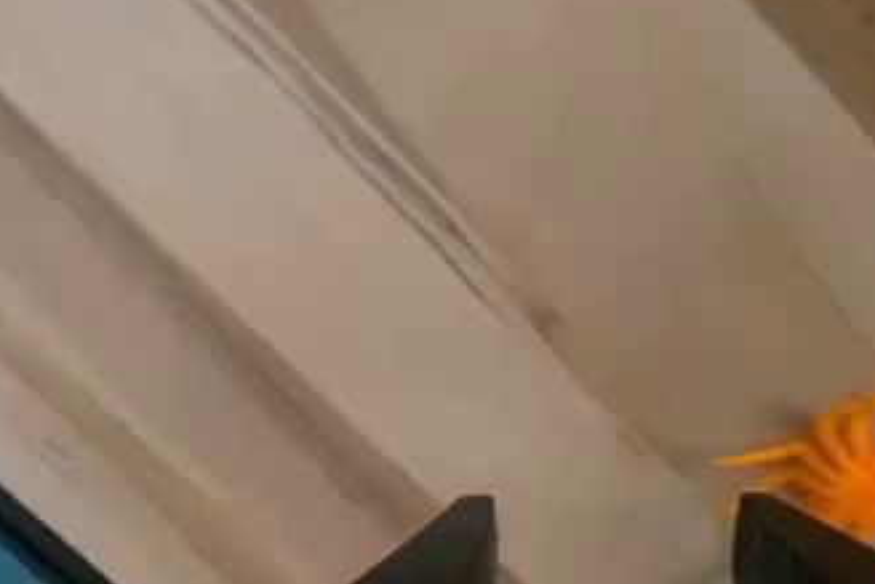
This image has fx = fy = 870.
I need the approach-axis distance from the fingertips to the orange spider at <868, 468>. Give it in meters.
Approx. 0.005 m.
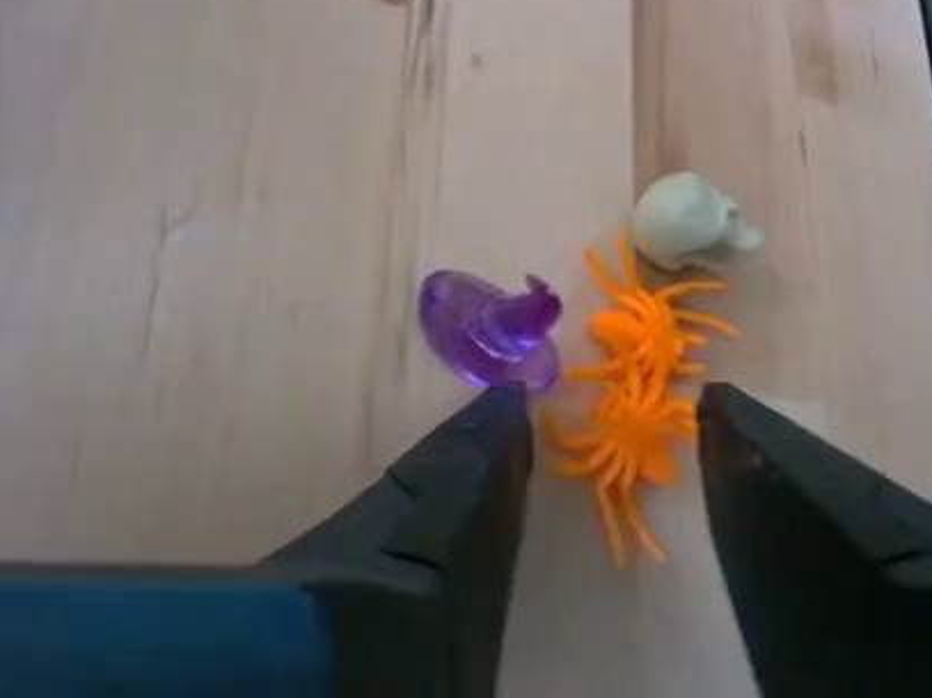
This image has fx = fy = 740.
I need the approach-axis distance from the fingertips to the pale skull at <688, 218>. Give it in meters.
Approx. 0.022 m.
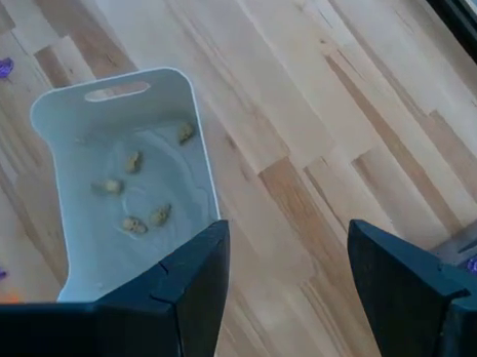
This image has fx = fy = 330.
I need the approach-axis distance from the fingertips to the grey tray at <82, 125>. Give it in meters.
Approx. 0.225 m.
